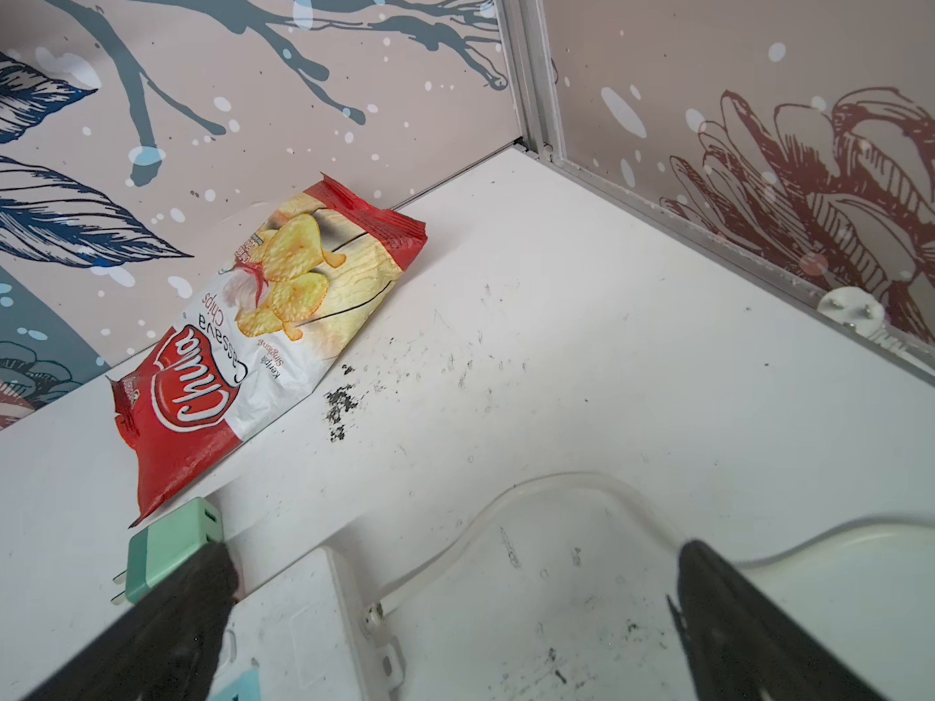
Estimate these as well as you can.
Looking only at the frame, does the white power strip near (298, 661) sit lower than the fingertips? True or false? True
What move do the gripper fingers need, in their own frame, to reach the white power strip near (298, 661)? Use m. Left: 0.067 meters, then down: 0.131 meters, then forward: 0.049 meters
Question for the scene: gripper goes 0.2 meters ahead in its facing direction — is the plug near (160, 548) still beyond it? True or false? False
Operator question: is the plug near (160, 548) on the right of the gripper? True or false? False
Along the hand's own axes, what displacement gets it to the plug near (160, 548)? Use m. Left: 0.171 meters, then down: 0.151 meters, then forward: 0.116 meters
